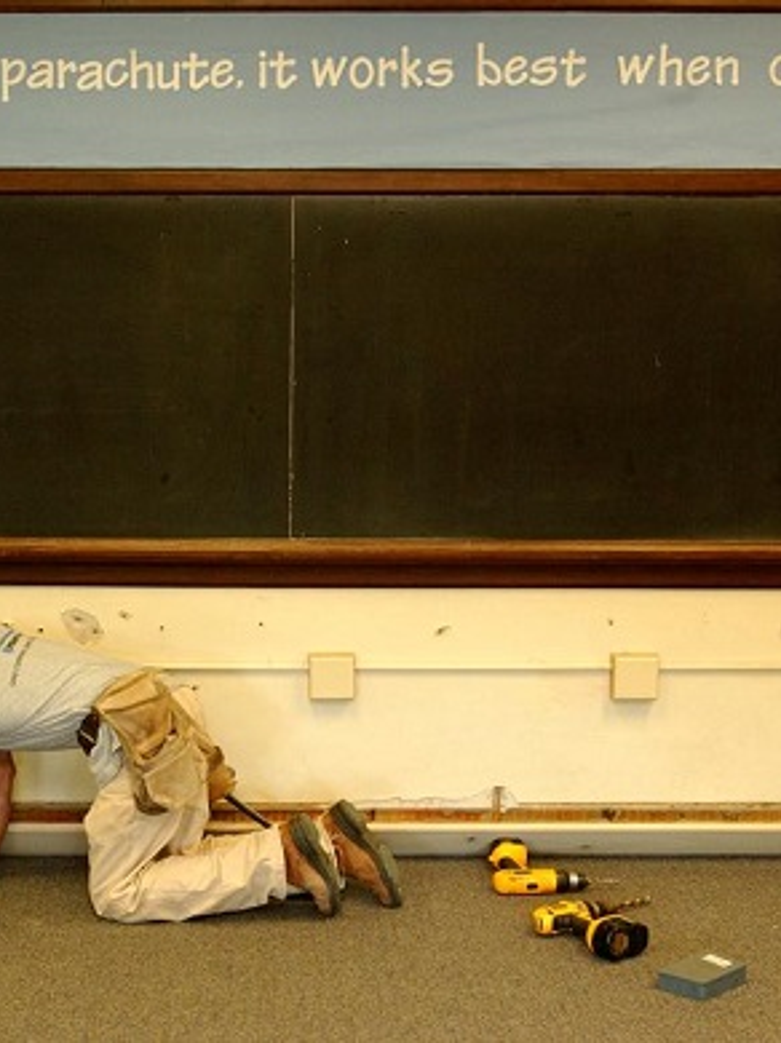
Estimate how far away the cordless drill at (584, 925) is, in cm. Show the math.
Edges: (532, 930), (649, 931)
True span ≈ 27.3 cm
Apparent span = √((649 - 532)² + (931 - 930)²) = 117 px
Focal length ≈ 1440 px
Depth = focal length · true span / apparent span = 1440 · 27.3 / 117 = 336.0 cm
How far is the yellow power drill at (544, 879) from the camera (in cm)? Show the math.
Edges: (489, 879), (588, 879)
True span ≈ 25.2 cm
Apparent span = 588 - 489 = 99 px
Depth = focal length · true span / apparent span = 1440 · 25.2 / 99 = 366.5 cm
